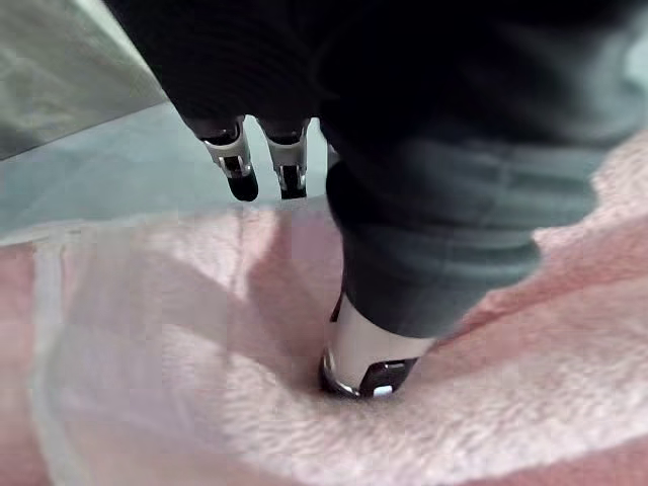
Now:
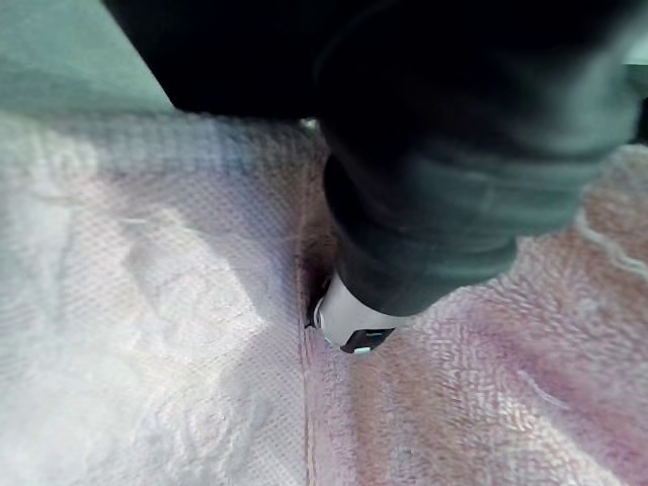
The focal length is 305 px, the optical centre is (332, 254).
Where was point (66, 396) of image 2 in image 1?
out of view
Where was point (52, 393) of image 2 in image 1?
out of view
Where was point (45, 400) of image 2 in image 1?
out of view
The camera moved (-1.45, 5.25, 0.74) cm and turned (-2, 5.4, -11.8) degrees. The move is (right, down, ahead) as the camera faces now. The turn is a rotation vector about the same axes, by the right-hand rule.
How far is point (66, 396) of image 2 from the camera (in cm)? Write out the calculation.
Same point in image 1: out of view, so can't triangulate
Depth: about 11.0 cm
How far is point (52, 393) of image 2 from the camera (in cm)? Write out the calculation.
Same point in image 1: out of view, so can't triangulate
Depth: about 10.8 cm
